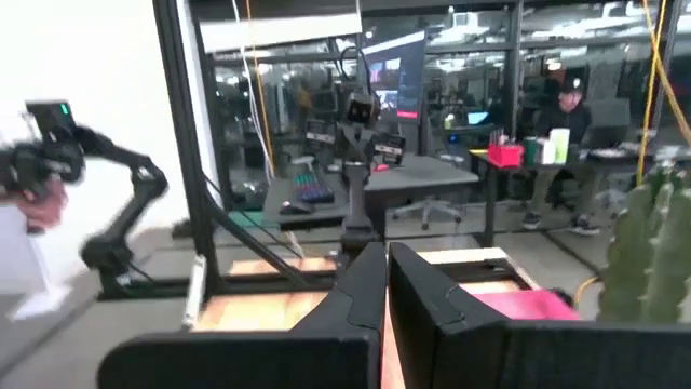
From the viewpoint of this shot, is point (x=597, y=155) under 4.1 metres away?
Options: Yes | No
Yes

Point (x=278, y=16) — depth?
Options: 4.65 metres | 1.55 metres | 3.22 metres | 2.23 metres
3.22 metres

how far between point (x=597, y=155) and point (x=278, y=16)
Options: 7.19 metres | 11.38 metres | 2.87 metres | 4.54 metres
2.87 metres

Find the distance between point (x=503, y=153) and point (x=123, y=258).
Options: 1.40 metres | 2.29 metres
2.29 metres

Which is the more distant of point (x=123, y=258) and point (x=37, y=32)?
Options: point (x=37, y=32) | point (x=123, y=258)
point (x=37, y=32)

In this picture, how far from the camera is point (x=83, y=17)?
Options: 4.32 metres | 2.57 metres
2.57 metres

